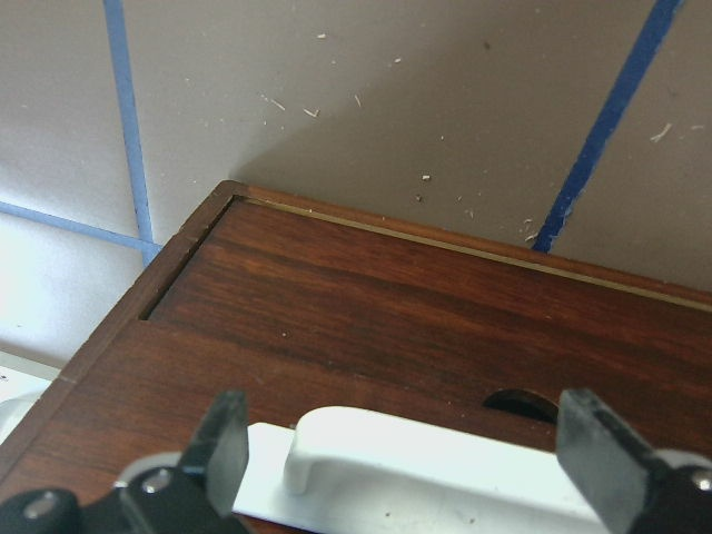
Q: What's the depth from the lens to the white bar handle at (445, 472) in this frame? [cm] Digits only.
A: 18.7
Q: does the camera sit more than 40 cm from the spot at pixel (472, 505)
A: No
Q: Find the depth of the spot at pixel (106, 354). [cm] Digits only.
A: 20.1
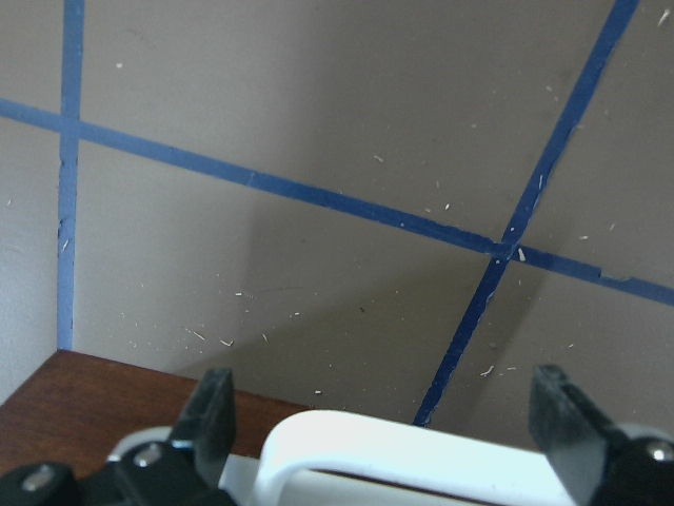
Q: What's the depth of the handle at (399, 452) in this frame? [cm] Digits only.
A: 18.7
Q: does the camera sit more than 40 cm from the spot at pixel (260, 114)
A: No
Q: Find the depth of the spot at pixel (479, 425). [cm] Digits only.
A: 32.2
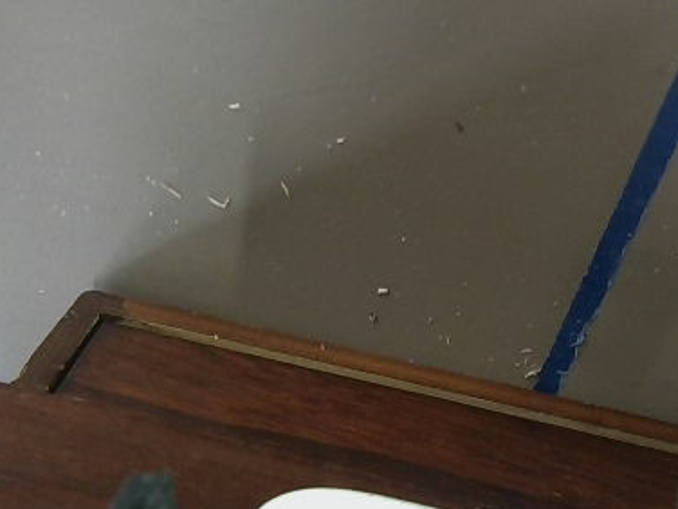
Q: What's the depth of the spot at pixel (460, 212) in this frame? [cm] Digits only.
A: 28.6
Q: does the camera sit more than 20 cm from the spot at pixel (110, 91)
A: Yes
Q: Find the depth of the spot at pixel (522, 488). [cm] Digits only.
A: 28.1
